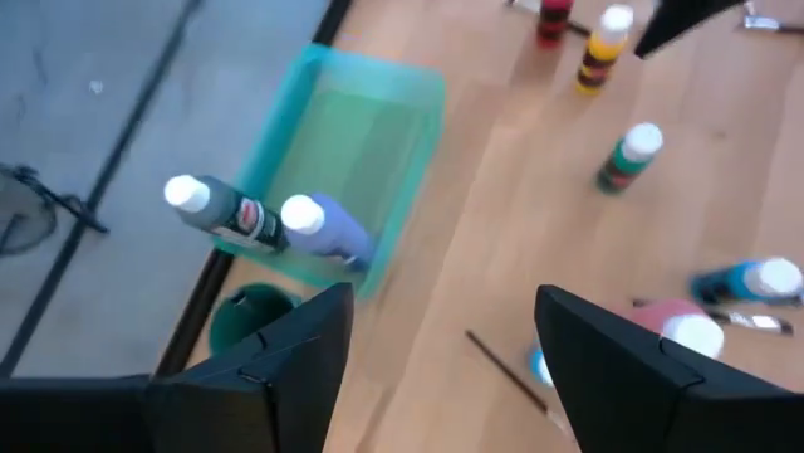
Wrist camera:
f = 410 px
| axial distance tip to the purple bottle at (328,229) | 0.214 m |
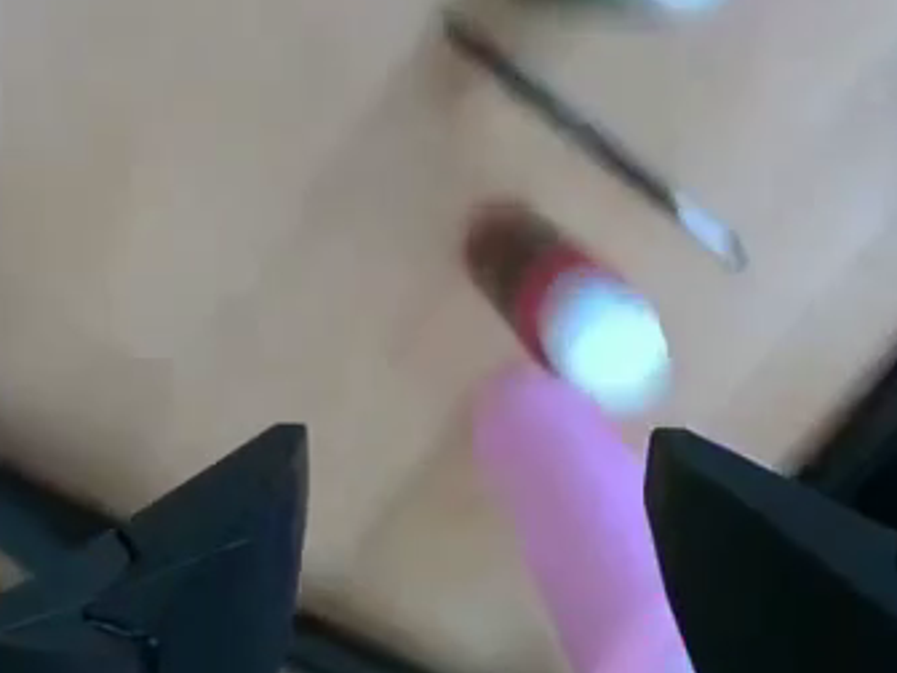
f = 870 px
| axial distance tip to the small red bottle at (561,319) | 0.114 m |
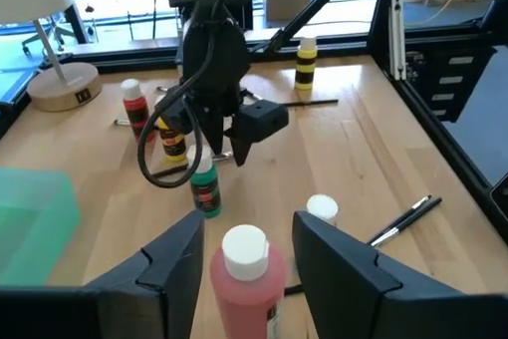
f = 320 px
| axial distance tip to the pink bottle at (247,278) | 0.061 m |
